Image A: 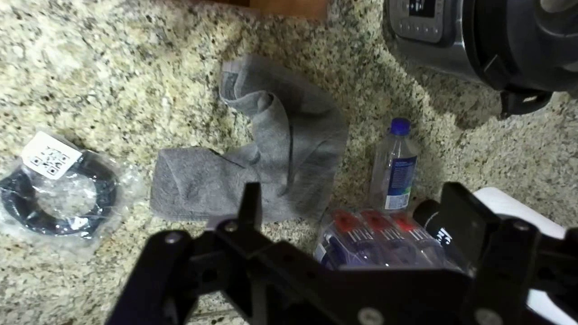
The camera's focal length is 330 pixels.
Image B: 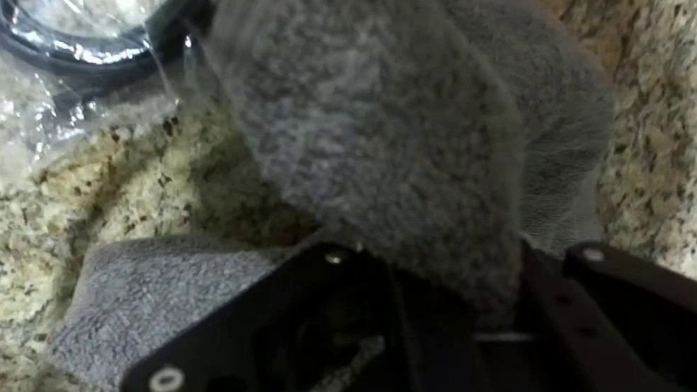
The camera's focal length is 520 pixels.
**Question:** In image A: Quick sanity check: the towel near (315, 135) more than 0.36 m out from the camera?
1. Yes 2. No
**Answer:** 1.

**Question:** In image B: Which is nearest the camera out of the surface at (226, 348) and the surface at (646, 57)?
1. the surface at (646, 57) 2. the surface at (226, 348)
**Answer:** 2.

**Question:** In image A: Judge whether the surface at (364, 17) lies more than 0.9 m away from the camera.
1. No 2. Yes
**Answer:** 1.

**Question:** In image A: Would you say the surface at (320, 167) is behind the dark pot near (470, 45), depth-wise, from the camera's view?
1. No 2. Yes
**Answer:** 2.

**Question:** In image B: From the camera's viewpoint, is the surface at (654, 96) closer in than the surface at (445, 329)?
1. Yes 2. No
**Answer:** 2.

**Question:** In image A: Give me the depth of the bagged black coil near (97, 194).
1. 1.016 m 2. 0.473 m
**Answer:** 2.

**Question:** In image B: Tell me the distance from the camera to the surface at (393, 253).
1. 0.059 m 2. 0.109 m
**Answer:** 2.

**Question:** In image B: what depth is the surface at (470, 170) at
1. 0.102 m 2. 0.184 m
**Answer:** 1.

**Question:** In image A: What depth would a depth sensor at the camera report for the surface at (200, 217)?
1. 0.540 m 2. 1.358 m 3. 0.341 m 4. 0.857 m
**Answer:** 1.

